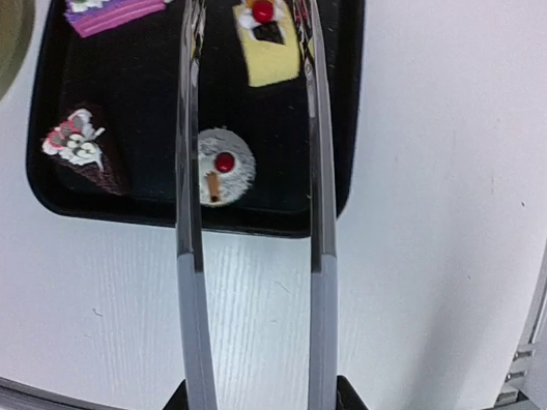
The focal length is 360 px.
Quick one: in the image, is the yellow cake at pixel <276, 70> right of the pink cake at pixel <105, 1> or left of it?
Right

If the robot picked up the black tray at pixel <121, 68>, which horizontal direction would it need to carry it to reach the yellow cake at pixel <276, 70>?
Right

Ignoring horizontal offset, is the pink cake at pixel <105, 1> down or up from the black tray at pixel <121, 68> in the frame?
Up

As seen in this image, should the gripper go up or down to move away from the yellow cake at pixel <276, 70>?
Down

